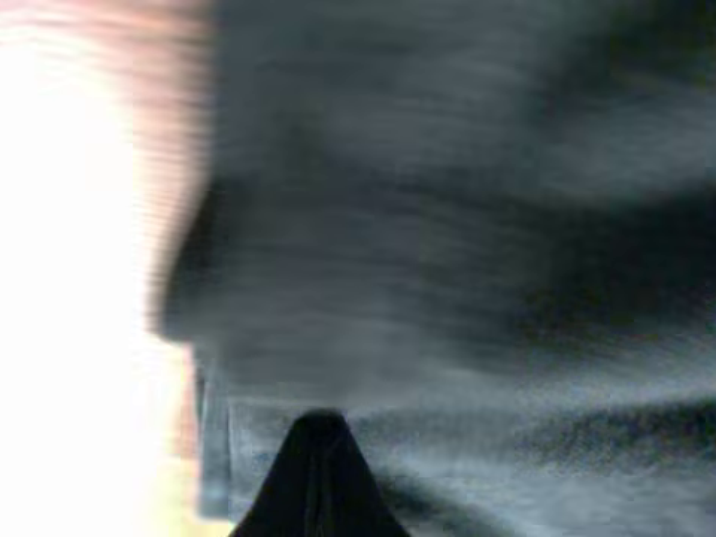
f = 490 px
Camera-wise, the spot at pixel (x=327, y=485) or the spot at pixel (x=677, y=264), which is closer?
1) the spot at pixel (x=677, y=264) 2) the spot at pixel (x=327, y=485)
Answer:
2
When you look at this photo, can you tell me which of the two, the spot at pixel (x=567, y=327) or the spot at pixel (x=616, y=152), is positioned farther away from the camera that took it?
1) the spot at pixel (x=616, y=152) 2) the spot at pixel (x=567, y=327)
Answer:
2
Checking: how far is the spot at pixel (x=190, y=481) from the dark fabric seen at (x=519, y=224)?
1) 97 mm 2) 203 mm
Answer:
1
